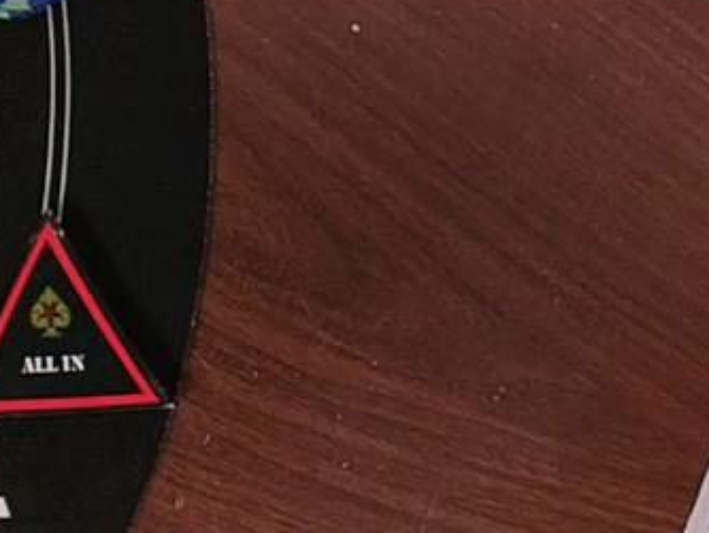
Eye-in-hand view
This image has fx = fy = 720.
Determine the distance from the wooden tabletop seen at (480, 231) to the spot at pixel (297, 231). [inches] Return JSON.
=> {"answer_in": 3}
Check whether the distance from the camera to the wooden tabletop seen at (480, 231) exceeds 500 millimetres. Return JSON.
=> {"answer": false}
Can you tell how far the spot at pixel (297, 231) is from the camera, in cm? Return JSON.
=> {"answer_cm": 24}
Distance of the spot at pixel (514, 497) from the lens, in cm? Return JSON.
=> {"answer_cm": 25}
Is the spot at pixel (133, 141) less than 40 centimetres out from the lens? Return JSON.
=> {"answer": true}
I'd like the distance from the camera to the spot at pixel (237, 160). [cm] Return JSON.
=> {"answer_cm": 23}
